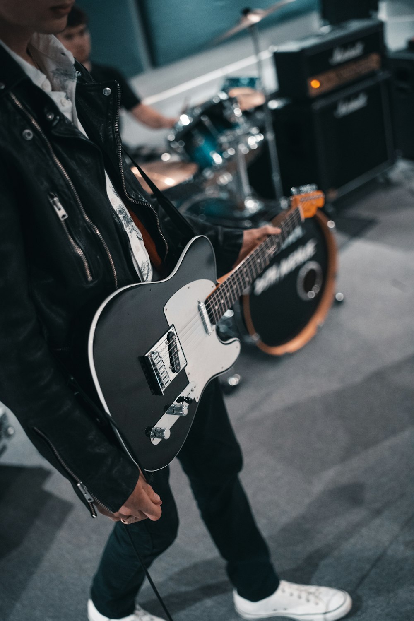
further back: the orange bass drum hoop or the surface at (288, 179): The surface at (288, 179).
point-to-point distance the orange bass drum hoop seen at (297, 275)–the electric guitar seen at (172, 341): 4.5 ft.
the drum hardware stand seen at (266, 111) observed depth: 12.4 ft.
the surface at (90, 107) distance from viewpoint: 6.4 ft.
